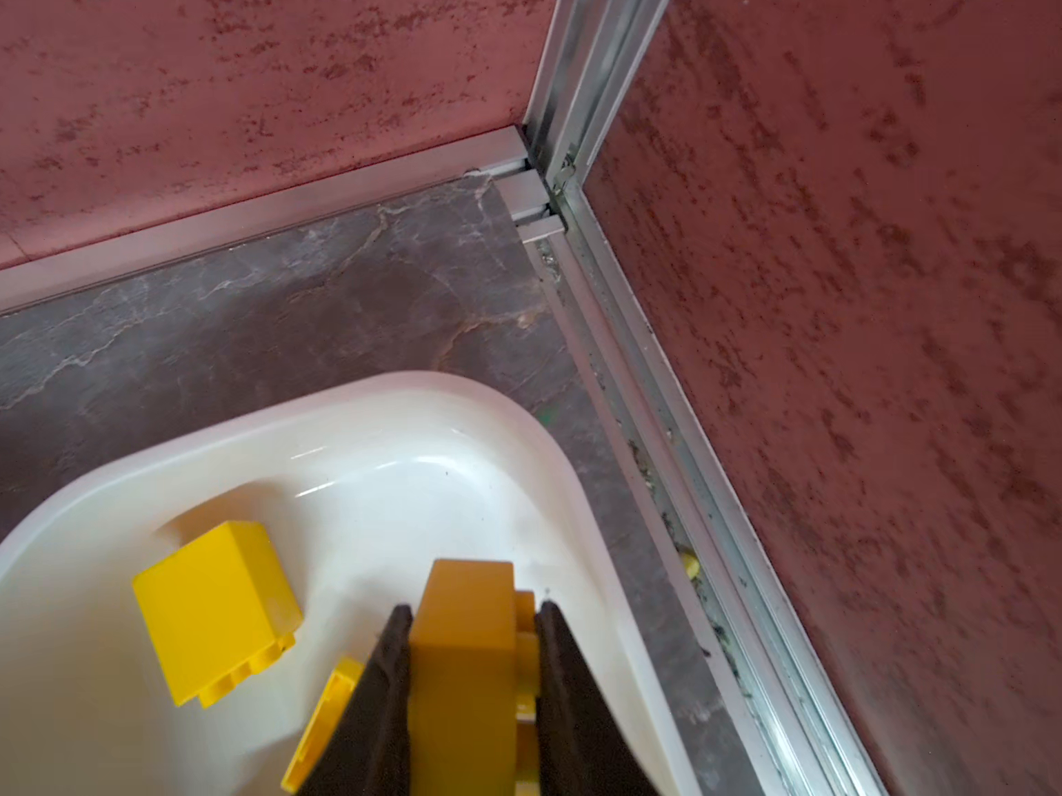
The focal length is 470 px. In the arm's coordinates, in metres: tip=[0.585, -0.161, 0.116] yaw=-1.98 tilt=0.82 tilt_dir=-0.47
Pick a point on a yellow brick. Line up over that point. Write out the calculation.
Yellow brick: at (460, 657)
Going straight down, the gripper lands at: (459, 636)
Gap right in the image ≈ -0.001 m
Gap up in the image ≈ 0.001 m
Image right, in the arm's axes = (cos(yaw), sin(yaw)) = (cos(-1.98), sin(-1.98)) = (-0.398, -0.917)
Image up, in the arm's axes = (-sin(yaw), cos(yaw)) = (0.917, -0.398)
Move = gap right × image right + gap up × image up = -0.001 × (-0.398, -0.917) + 0.001 × (0.917, -0.398) = (0.001, 0.001) m
New position = tip + move = (0.585, -0.161) + (0.001, 0.001) = (0.586, -0.160) m
Length of the move = √(0.001² + 0.001²) = 0.001 m
Already lined up (within 0.02 m)? 0.001 < 0.02, so yes
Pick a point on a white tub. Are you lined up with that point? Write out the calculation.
White tub: at (356, 435)
Going straight down, the gripper lands at: (459, 636)
Gap right in the image ≈ -0.031 m
Gap up in the image ≈ 0.050 m
Image right, in the arm's axes = (cos(yaw), sin(yaw)) = (cos(-1.98), sin(-1.98)) = (-0.398, -0.917)
Image up, in the arm's axes = (-sin(yaw), cos(yaw)) = (0.917, -0.398)
Move = gap right × image right + gap up × image up = -0.031 × (-0.398, -0.917) + 0.050 × (0.917, -0.398) = (0.058, 0.009) m
New position = tip + move = (0.585, -0.161) + (0.058, 0.009) = (0.643, -0.152) m
Length of the move = √(0.058² + 0.009²) = 0.059 m
Lined up (within 0.02 m)? 0.059 ≥ 0.02, so no
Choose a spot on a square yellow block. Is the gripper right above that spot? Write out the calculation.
Square yellow block: at (212, 607)
Going straight down, the gripper lands at: (459, 636)
Gap right in the image ≈ -0.072 m
Gap up in the image ≈ 0.000 m
Image right, in the arm's axes = (cos(yaw), sin(yaw)) = (cos(-1.98), sin(-1.98)) = (-0.398, -0.917)
Image up, in the arm's axes = (-sin(yaw), cos(yaw)) = (0.917, -0.398)
Move = gap right × image right + gap up × image up = -0.072 × (-0.398, -0.917) + 0.000 × (0.917, -0.398) = (0.029, 0.066) m
New position = tip + move = (0.585, -0.161) + (0.029, 0.066) = (0.614, -0.095) m
Length of the move = √(0.029² + 0.066²) = 0.072 m
Lined up (within 0.02 m)? 0.072 ≥ 0.02, so no
